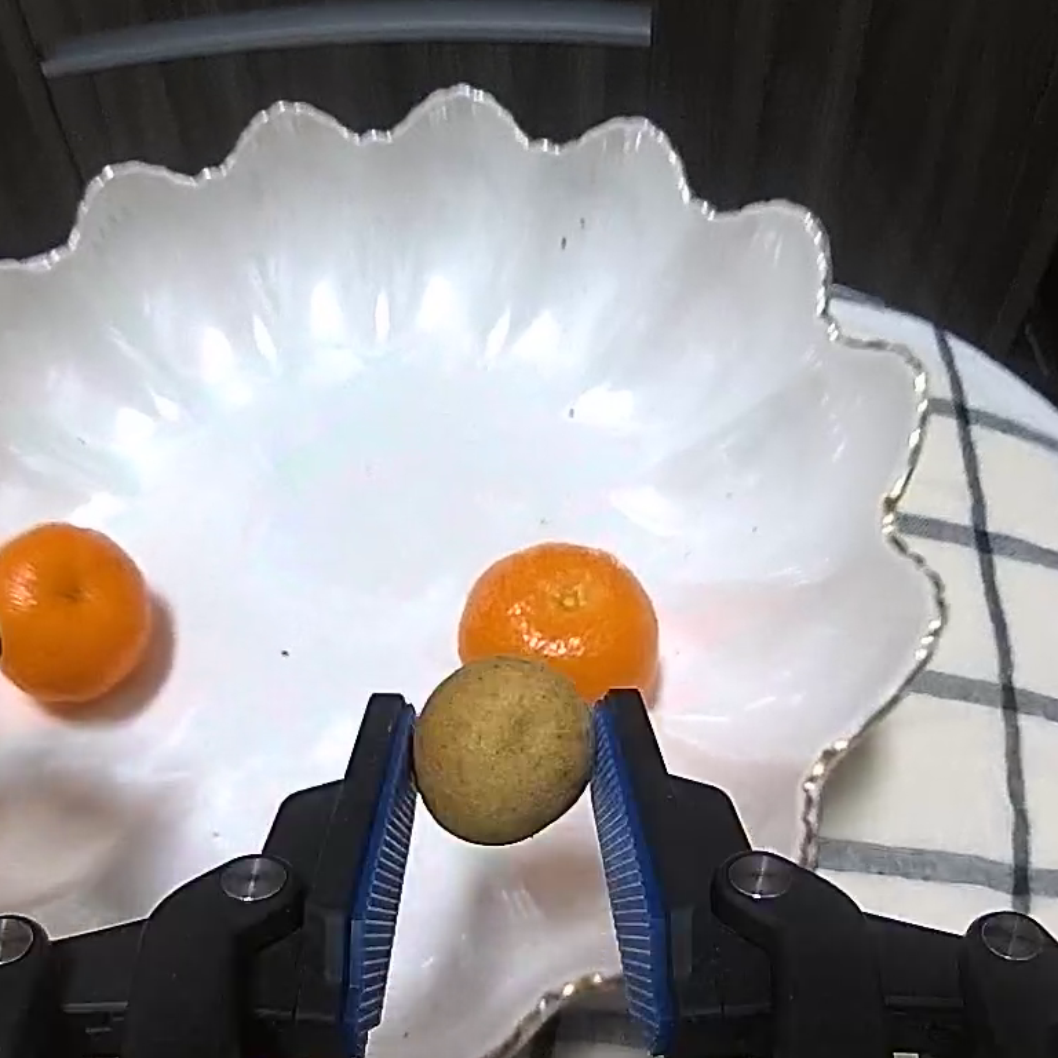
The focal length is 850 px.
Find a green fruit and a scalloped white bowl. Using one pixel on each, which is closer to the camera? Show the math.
Green fruit: at (506, 736), depth ~ 11.1 cm
Scalloped white bowl: at (338, 369), depth ~ 28.1 cm
Comparison: 11.1 < 28.1
Closer to the camera: green fruit
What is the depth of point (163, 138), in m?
0.746
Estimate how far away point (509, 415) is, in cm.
26.5
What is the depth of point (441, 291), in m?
0.284
